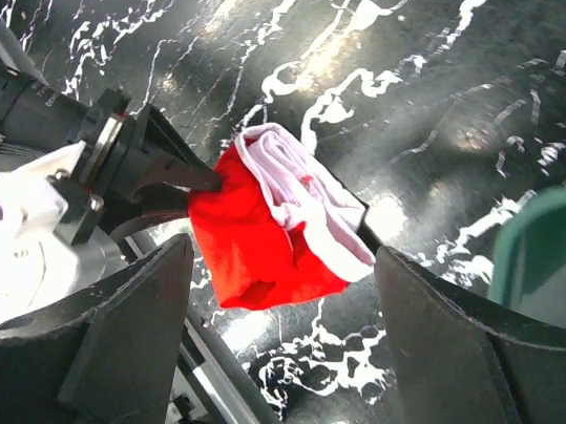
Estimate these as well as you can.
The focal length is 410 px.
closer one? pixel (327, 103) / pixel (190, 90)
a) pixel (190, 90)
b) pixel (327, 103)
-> b) pixel (327, 103)
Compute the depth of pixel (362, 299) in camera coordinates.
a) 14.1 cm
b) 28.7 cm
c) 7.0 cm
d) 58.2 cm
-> b) 28.7 cm
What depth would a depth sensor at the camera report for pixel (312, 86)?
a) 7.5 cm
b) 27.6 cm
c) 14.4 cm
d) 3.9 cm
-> b) 27.6 cm
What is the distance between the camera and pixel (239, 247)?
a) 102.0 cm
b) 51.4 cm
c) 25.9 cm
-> c) 25.9 cm
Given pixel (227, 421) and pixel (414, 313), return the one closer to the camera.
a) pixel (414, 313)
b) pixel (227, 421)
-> a) pixel (414, 313)
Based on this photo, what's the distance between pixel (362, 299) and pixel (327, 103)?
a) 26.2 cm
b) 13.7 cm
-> b) 13.7 cm
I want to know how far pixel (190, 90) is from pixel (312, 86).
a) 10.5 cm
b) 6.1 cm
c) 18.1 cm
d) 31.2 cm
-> a) 10.5 cm
